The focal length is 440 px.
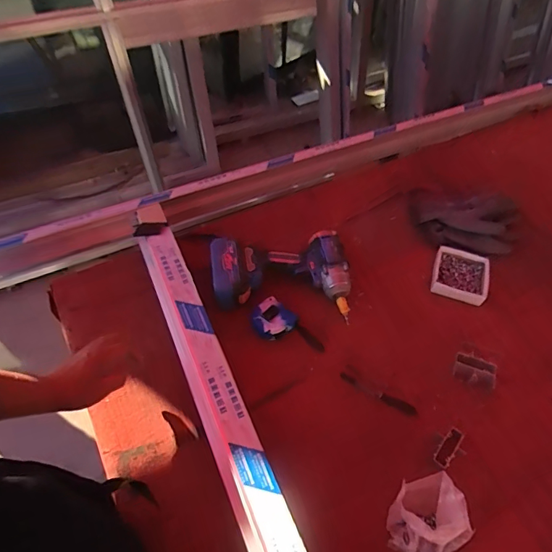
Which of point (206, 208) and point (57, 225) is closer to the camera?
point (57, 225)

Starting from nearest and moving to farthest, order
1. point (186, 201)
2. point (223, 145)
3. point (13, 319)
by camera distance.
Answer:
point (186, 201) → point (13, 319) → point (223, 145)

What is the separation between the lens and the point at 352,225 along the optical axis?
0.94 metres

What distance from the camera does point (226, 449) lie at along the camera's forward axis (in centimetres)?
59.3

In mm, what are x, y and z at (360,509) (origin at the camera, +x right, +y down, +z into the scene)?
(117, 324, 611)

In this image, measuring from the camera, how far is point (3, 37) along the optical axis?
4.100 ft

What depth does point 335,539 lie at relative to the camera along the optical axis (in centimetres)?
59.6

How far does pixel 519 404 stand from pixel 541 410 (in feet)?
0.12

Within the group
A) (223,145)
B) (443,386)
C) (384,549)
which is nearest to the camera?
(384,549)

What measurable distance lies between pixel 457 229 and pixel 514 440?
0.42 metres

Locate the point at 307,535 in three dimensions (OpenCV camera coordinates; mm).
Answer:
(42, 347, 591)

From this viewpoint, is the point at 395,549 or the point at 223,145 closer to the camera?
the point at 395,549

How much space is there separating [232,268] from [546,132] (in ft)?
3.01

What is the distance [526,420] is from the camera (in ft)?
2.35

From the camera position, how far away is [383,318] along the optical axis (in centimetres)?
80.8

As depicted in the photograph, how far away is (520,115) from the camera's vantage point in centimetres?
117.5

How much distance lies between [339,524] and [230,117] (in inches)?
80.42

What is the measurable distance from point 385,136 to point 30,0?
2052 millimetres

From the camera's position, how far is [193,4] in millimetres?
1400

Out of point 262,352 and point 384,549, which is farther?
point 262,352

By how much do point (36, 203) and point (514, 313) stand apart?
1.76 metres

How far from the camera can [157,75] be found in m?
2.02

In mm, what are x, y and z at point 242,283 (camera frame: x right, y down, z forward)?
(-59, 12, 774)
